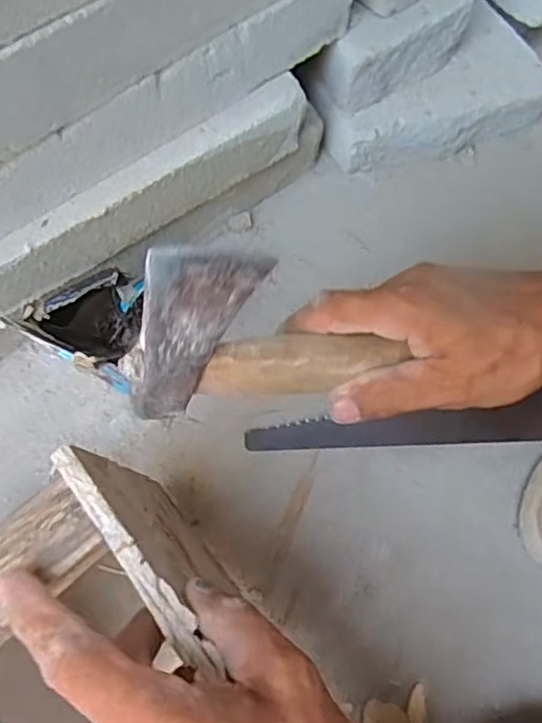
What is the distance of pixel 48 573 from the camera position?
0.287m

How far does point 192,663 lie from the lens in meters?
0.280

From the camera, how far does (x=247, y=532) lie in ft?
1.797

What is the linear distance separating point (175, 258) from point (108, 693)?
0.160 metres

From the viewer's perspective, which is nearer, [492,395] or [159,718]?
[159,718]

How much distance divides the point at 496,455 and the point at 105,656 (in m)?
0.401

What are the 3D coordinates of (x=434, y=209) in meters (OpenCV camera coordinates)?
(0.165, -0.159, 0.641)

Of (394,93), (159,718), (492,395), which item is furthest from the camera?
(394,93)

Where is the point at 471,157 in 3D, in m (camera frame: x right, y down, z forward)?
(0.204, -0.213, 0.642)

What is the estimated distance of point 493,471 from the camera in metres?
0.556

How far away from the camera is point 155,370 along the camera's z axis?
302mm

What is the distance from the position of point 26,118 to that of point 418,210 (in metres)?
0.400

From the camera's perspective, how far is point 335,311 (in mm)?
338

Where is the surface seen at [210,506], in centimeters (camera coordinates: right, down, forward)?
(-5.1, 11.4, 54.9)

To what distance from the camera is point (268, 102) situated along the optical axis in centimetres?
50.0

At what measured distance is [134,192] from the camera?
1.553 ft

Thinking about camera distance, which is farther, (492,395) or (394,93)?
(394,93)

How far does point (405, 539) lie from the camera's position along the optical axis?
54.6cm

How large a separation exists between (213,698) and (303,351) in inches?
6.21

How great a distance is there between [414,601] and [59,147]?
43.4 centimetres

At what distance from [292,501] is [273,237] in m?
0.247

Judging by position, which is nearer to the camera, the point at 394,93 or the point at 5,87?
the point at 5,87

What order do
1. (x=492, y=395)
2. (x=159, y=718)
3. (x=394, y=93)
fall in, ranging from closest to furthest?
(x=159, y=718), (x=492, y=395), (x=394, y=93)
